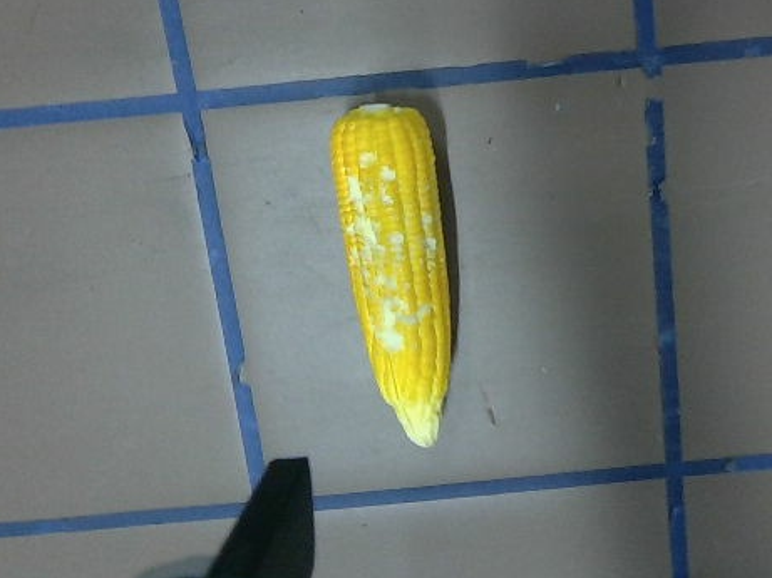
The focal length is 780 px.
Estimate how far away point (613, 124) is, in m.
0.40
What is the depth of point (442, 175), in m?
0.41
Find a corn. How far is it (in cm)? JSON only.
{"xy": [382, 144], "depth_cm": 35.7}
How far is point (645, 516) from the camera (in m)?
0.46
